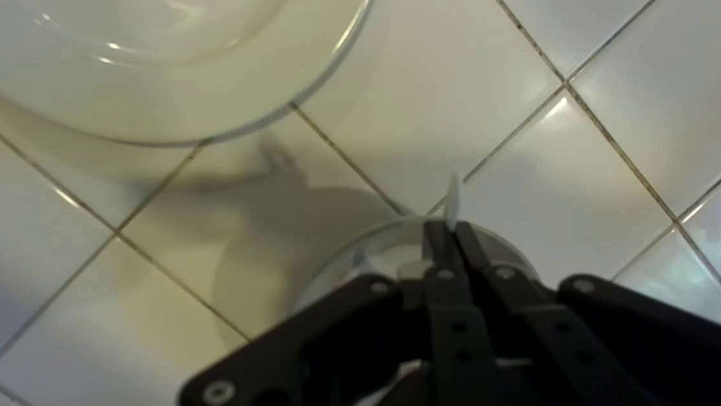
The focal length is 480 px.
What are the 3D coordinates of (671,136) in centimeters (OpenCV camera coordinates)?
(17.8, -3.8, 27.3)

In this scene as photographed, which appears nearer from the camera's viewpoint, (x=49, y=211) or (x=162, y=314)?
(x=49, y=211)

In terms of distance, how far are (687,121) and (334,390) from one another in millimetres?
268

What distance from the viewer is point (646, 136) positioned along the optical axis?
271 mm

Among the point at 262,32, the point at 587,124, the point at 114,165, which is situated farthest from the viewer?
the point at 587,124

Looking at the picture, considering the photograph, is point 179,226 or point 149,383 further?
point 149,383

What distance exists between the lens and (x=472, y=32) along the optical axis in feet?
0.804

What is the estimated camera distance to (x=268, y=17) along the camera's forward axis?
222 mm

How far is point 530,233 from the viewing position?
0.917 ft

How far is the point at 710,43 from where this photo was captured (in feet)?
0.852

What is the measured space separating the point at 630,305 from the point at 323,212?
173mm

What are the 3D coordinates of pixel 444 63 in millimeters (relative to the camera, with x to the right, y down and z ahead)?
(44, -73, 248)

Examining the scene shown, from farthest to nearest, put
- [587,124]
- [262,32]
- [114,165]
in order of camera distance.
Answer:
[587,124]
[114,165]
[262,32]

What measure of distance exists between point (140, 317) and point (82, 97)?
0.122 metres

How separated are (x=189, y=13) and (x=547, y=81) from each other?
185 millimetres

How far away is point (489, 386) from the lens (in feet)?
0.259

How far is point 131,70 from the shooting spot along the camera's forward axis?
0.218m

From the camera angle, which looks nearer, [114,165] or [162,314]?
[114,165]

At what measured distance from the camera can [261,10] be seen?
0.223 m

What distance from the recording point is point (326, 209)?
262mm

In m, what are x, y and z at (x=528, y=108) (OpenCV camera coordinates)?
(0.092, -0.052, 0.259)

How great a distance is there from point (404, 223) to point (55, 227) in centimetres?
18.3

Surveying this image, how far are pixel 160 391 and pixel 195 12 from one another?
20.9 cm
